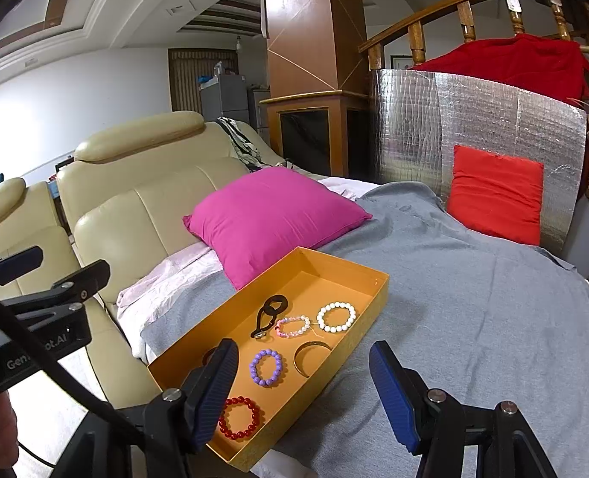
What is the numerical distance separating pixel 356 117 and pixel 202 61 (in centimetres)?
438.7

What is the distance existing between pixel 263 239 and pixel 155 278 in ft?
1.086

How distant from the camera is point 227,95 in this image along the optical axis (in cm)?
393.9

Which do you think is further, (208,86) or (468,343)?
(208,86)

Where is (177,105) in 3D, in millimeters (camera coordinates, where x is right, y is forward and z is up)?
(-2011, 3839, 2401)

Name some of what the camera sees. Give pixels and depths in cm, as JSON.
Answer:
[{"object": "silver foil panel", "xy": [468, 115], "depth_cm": 83.7}, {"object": "grey blanket", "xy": [489, 315], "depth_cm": 37.5}, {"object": "cream sofa", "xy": [135, 204], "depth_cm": 67.6}]

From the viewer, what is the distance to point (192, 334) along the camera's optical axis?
368 millimetres

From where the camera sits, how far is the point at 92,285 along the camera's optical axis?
124mm

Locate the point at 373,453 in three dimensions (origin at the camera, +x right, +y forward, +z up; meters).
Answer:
(0.091, 0.217, -0.245)

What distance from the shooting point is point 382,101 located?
41.85 inches

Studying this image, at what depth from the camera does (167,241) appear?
0.696m

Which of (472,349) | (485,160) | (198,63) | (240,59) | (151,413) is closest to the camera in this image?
(151,413)

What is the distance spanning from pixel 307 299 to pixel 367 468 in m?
0.313

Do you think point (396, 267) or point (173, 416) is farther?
point (396, 267)

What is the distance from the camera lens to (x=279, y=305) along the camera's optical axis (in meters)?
0.470

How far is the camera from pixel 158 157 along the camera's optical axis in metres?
0.813

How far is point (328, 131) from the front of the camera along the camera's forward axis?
108.9 cm

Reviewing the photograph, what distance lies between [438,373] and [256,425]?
0.264 metres
